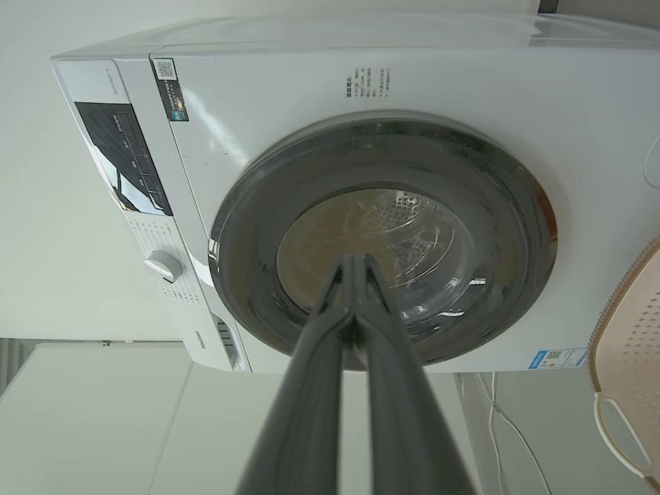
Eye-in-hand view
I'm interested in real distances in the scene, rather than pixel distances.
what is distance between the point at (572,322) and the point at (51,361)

191.2 cm

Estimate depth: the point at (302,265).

56.0 cm

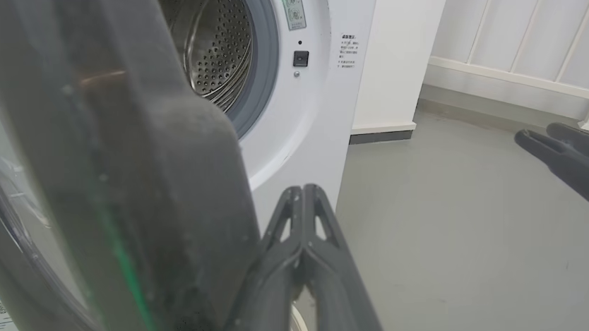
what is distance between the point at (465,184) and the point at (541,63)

94.4 cm

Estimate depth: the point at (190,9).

75.8 cm

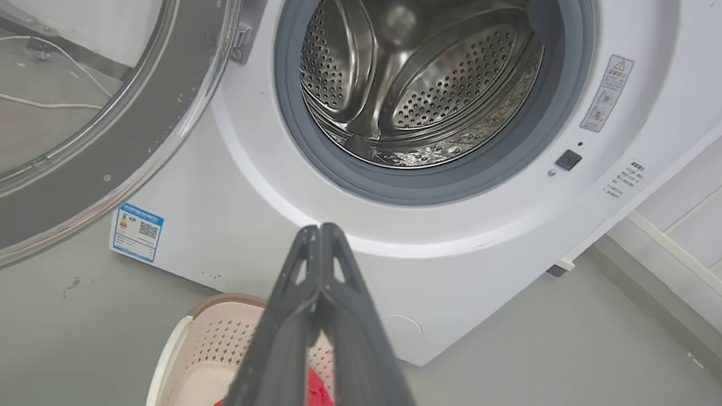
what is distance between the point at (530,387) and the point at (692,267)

125.3 cm

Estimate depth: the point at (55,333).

46.2 cm

